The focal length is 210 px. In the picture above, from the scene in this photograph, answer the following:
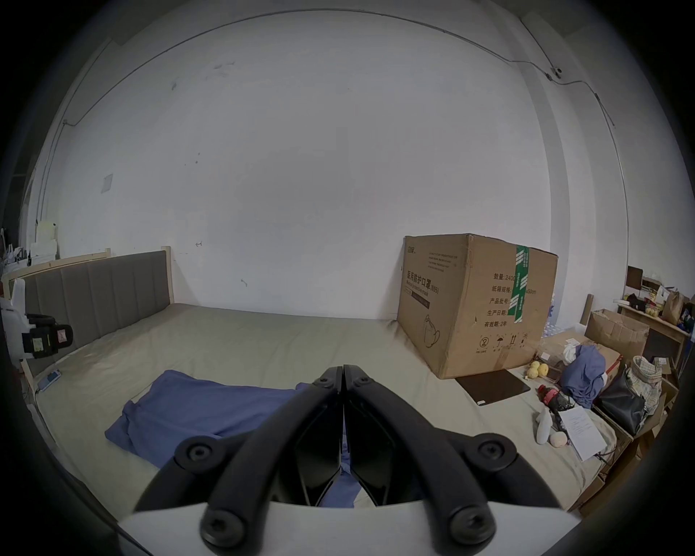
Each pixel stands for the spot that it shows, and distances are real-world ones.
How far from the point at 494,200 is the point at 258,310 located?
1722mm

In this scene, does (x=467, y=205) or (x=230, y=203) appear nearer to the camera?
(x=230, y=203)

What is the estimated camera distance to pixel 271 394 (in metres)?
0.485

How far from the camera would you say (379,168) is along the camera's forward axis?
41.80 inches

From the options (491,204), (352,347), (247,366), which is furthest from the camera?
(491,204)

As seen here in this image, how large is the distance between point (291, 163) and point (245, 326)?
91.2cm

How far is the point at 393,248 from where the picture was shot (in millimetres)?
1150

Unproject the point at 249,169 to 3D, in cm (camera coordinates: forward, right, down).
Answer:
(101.0, -57.4, -63.8)

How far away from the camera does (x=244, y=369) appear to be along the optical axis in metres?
0.587

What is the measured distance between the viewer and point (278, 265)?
44.16 inches

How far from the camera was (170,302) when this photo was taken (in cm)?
106.0

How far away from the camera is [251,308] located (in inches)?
45.41

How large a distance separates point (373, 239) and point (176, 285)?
133.4 centimetres

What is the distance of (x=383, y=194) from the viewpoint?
109.1cm

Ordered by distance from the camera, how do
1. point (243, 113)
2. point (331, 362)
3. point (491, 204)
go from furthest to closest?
point (491, 204), point (243, 113), point (331, 362)

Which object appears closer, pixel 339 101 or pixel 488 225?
pixel 339 101

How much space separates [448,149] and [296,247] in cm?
114.0

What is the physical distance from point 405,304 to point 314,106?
1.304 m

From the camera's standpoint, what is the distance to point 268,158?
3.304ft

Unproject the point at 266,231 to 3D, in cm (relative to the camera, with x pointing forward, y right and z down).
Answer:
(108.4, -45.6, -26.5)

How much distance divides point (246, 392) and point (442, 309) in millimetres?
683

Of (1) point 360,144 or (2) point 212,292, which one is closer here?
(1) point 360,144

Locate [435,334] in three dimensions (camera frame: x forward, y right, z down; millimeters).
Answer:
(710, 328, 210)
